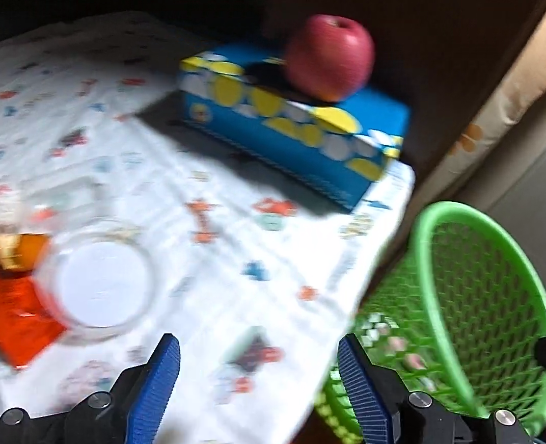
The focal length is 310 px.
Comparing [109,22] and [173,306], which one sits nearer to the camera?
[173,306]

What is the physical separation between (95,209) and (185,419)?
0.18 meters

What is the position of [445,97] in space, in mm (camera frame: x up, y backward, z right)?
(156, -319, 209)

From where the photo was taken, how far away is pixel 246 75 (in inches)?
10.92

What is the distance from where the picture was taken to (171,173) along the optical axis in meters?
0.29

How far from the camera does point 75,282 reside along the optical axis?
0.635 ft

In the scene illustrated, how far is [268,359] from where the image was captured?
0.651ft

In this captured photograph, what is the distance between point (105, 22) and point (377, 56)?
544mm

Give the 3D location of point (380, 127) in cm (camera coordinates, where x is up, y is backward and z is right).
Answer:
(9.0, -27.5, 10.1)

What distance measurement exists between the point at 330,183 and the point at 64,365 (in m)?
0.27

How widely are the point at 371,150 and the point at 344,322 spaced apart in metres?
0.14

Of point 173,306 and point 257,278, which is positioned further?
point 257,278

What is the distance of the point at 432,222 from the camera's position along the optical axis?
0.27 metres

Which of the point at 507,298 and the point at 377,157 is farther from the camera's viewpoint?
the point at 507,298

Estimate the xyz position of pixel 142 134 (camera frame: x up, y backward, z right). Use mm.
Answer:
(98, -311, -139)

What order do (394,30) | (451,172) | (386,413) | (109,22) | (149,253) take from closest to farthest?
(386,413) → (149,253) → (394,30) → (109,22) → (451,172)

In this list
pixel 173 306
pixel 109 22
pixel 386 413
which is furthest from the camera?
pixel 109 22

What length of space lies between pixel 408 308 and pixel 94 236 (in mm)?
268

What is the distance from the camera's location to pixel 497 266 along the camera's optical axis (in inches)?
13.33

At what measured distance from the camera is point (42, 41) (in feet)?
1.34

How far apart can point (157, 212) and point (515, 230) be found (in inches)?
26.79

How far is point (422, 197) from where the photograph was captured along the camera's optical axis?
28.67 inches

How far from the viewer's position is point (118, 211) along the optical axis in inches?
9.61
